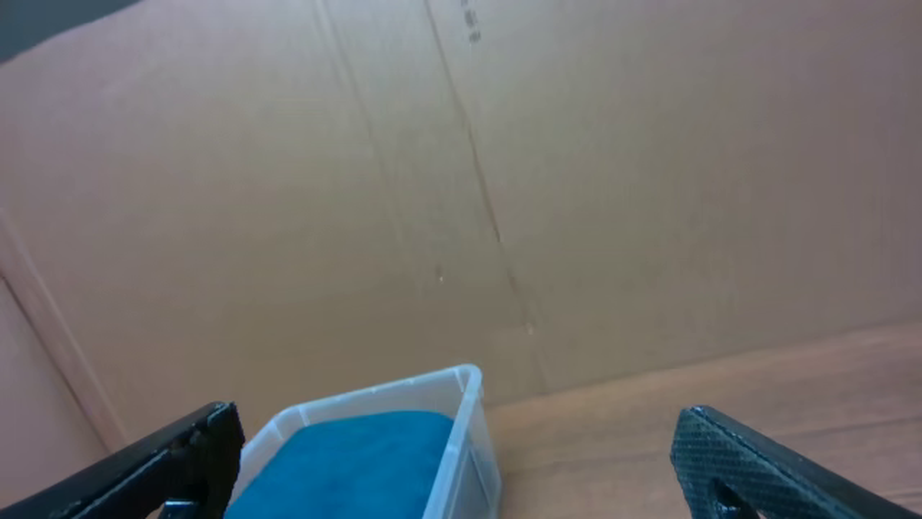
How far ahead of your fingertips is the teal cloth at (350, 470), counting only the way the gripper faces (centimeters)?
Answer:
23.8 centimeters.
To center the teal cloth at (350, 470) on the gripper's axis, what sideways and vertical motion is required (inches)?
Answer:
3.9 inches to the left, 11.3 inches down.
